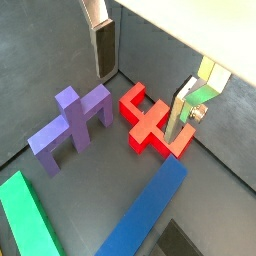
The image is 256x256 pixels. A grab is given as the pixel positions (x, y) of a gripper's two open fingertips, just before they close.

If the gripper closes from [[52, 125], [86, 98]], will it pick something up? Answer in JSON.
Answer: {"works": true}

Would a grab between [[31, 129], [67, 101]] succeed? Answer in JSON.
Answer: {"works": false, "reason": "finger_hits_object"}

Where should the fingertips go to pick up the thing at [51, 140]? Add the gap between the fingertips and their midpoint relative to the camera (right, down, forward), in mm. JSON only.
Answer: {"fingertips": [[49, 111], [89, 125]], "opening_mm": 80, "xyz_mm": [-98, -14, 275]}

